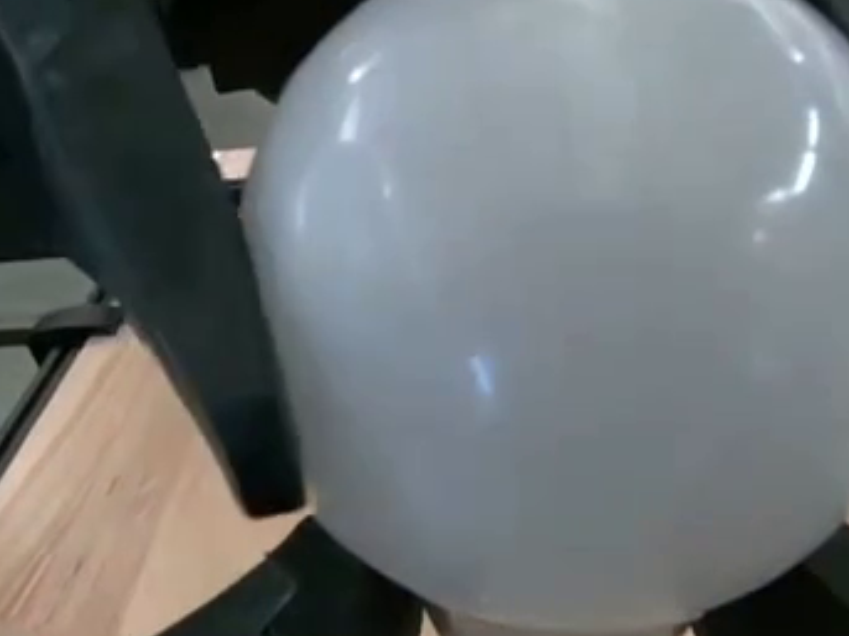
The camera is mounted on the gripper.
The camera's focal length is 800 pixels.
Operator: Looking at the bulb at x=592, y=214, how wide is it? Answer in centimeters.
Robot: approx. 5.5 cm
